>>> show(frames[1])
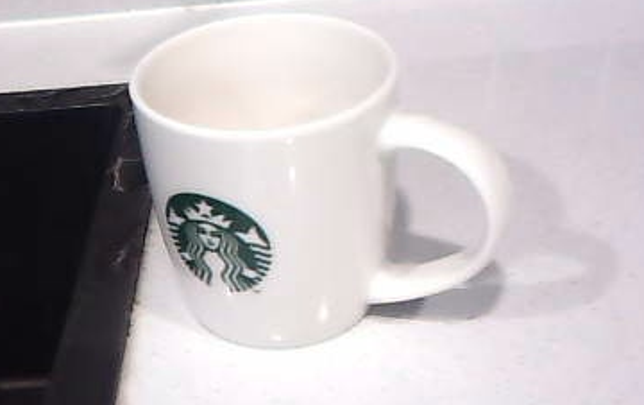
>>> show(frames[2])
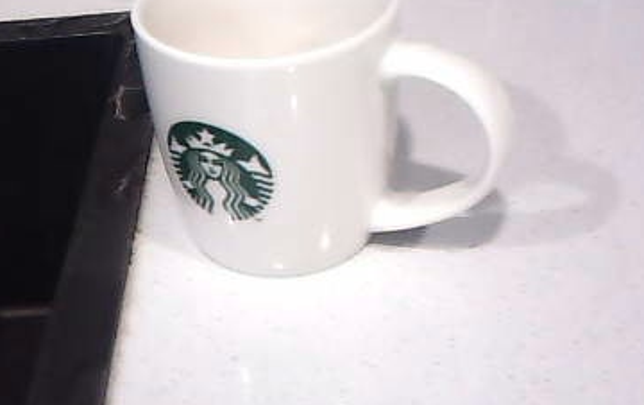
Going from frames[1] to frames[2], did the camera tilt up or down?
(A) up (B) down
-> B
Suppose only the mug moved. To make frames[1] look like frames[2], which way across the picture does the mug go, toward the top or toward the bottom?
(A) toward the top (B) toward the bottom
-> A
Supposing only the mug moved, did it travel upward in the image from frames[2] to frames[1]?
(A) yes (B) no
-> B
